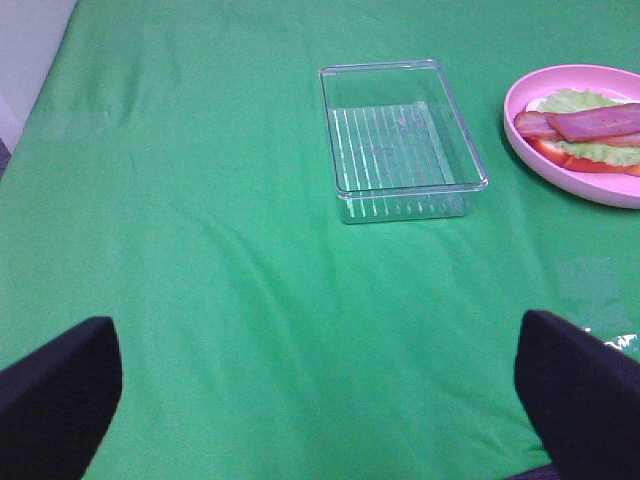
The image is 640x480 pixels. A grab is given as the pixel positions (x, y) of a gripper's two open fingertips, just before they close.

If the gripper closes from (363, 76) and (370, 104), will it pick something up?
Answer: Yes

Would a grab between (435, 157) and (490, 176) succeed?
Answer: Yes

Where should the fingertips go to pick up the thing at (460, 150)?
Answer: [[427, 147], [498, 182]]

